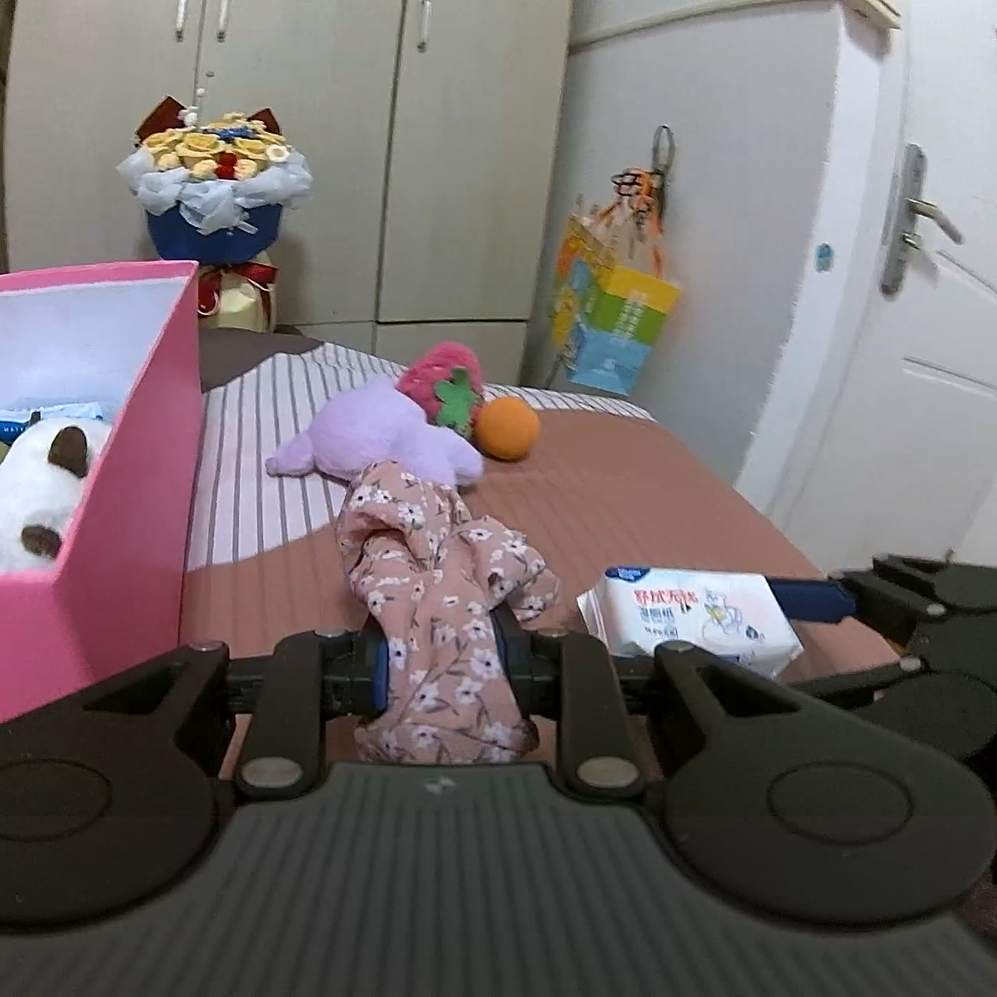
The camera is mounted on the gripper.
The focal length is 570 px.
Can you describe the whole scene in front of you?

I'm in a bedroom-like space, looking over a surface covered with brown and striped bedding, with a pink floral cloth between my gripper's fingers. A purple plush, a strawberry-like plush, a round orange object and a white packet lie on the bedding, and a pink box on the left holds a white plush with brown patches. Behind them are pale cupboards, a bouquet of yellow flowers, colorful bags hanging on the wall and a white door.

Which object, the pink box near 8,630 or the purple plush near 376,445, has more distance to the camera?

the purple plush

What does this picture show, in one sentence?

My gripper is holding a pink floral piece of fabric over a bed, with soft toys, an orange ball-like object, a packet of wipes and a pink box nearby.

